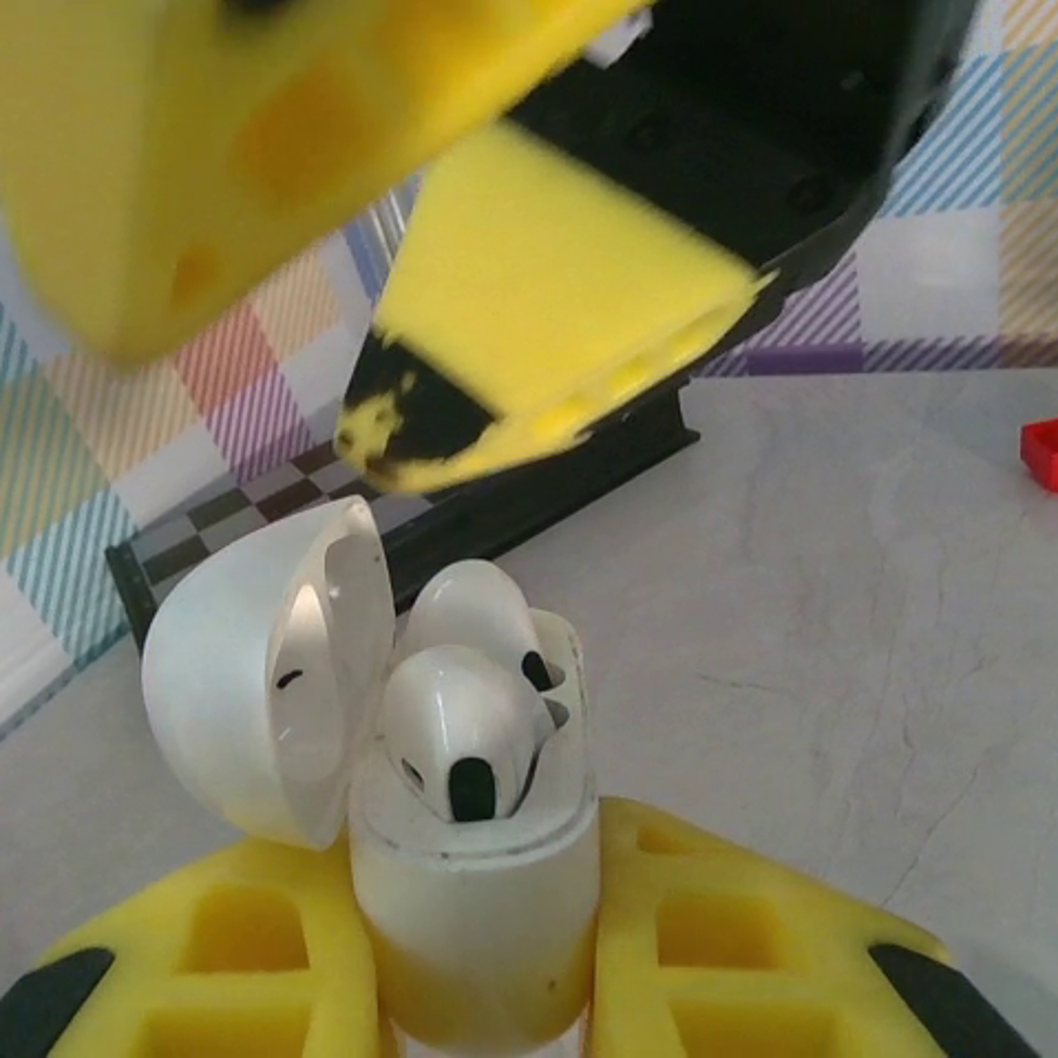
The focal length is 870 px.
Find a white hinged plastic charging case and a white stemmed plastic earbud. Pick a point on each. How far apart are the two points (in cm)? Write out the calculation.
White hinged plastic charging case: at (270, 648), depth ≈ 6.4 cm
White stemmed plastic earbud: at (467, 725), depth ≈ 6.3 cm
Difference in the image plane ≈ 1.5 cm
Depth difference = 6.4 − 6.3 = 0.1 cm
Total distance = √(difference in the image plane² + depth difference²) = √(1.5² + 0.1²) = 1.5 cm
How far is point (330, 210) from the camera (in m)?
0.066
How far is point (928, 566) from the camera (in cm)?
39.8
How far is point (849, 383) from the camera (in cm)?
56.3
